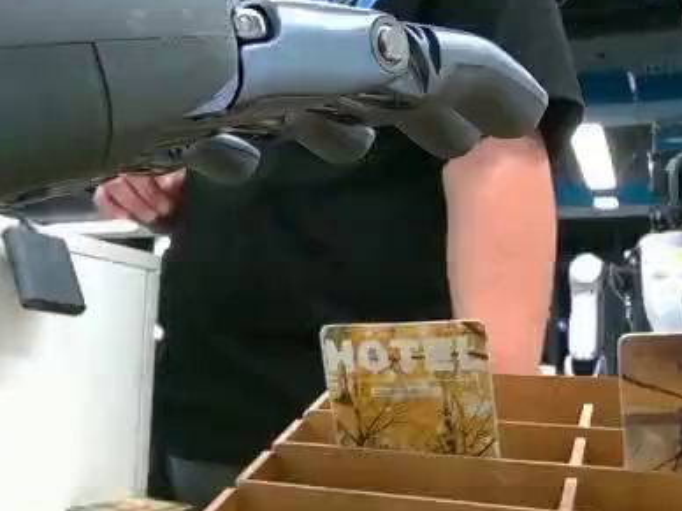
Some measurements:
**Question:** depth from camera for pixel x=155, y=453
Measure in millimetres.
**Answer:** roughly 704 millimetres

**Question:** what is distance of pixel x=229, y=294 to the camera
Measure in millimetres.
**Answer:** roughly 682 millimetres

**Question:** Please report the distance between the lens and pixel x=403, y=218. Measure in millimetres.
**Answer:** roughly 634 millimetres

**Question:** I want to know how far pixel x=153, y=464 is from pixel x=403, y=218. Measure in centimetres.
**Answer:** roughly 32.7 centimetres

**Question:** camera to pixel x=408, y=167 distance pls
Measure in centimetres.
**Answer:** roughly 63.7 centimetres

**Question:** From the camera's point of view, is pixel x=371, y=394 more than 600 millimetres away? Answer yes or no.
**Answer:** no

